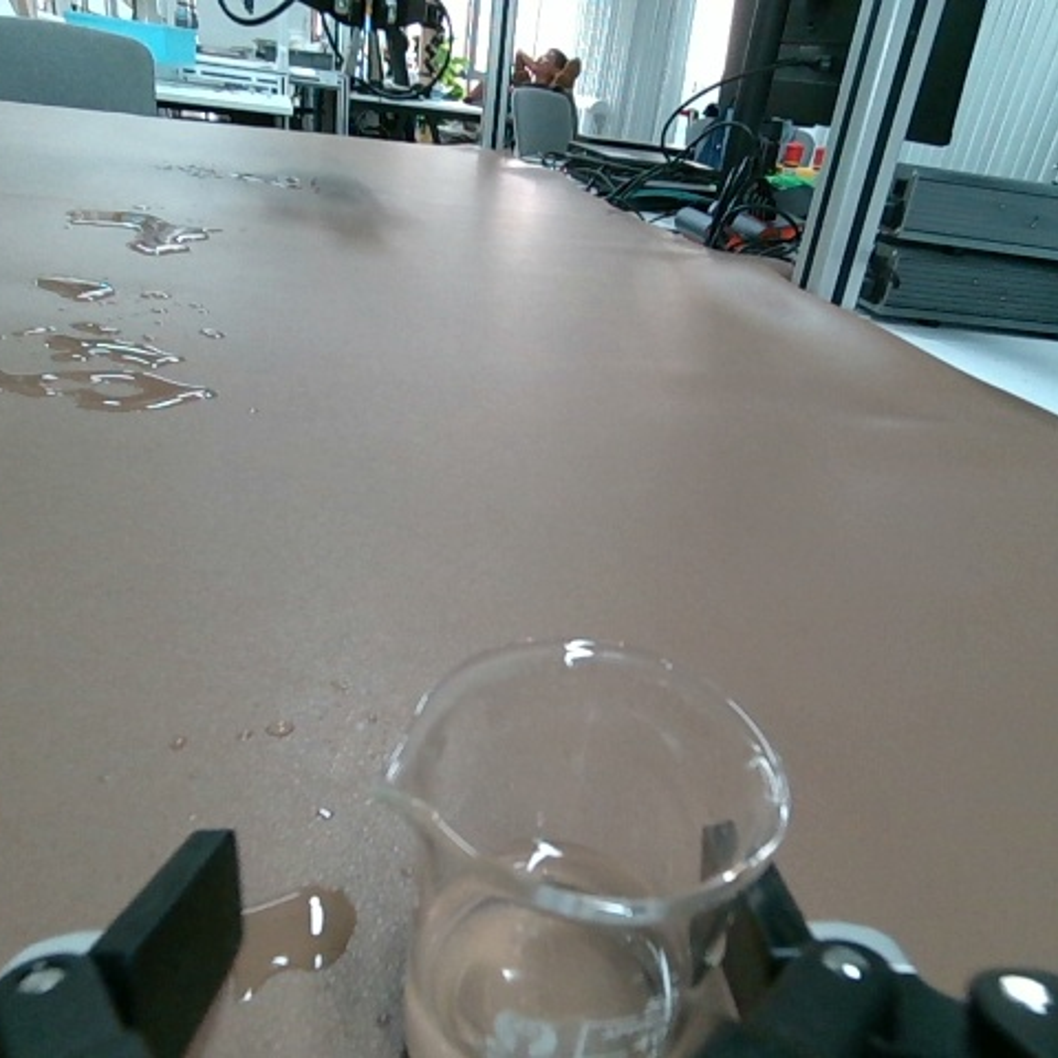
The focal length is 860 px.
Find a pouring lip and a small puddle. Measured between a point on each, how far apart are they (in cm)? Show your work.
Pouring lip: at (406, 785), depth: about 17.9 cm
Small puddle: at (294, 929), depth: about 15.2 cm
Offset across the image: about 2.4 cm
Depth offset = 17.9 - 15.2 = 2.7 cm
Distance = sqrt(offset across the image^2 + depth offset^2) = sqrt(2.4^2 + 2.7^2) = 3.6 cm
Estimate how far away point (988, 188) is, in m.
0.702
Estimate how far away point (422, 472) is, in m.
0.326
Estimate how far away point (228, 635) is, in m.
0.223
